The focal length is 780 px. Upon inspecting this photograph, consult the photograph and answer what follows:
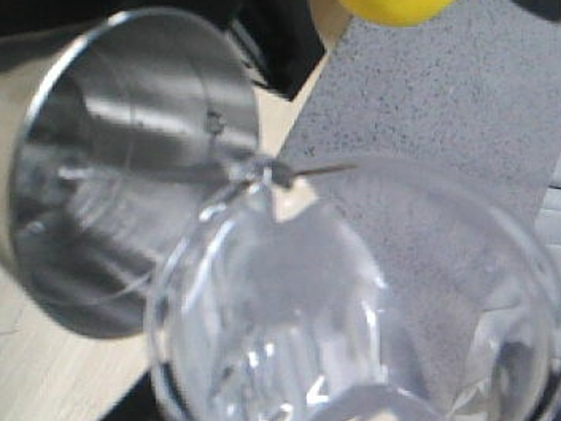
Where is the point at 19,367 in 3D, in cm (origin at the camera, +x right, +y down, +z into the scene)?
(-8.0, 4.9, 25.5)

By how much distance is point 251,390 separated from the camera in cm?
12.1

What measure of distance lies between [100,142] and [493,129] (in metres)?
0.440

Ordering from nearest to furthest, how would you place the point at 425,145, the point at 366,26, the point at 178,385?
the point at 178,385 → the point at 366,26 → the point at 425,145

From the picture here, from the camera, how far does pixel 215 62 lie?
0.122m

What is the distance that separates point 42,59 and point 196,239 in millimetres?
30

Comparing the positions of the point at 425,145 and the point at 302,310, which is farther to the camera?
the point at 425,145

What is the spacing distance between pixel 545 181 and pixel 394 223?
53.6 cm

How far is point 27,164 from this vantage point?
11.6 cm

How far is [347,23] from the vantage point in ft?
1.232

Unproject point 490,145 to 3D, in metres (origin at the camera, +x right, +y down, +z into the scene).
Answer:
(0.144, -0.045, 0.524)

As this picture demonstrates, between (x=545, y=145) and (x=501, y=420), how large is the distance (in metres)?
0.538

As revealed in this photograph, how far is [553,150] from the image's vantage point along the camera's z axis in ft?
2.027

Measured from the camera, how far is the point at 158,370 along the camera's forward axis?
3.86 inches

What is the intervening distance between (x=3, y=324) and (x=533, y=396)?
19.2cm

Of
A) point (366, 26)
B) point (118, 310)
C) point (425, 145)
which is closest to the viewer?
point (118, 310)

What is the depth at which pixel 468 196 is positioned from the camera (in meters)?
0.111

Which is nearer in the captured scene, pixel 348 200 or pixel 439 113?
pixel 348 200

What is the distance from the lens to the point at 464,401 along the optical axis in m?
0.120

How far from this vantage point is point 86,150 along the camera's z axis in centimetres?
12.3

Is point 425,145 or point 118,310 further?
point 425,145

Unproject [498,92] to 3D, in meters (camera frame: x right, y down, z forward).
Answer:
(0.149, -0.081, 0.520)

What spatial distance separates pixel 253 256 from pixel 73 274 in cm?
2.6
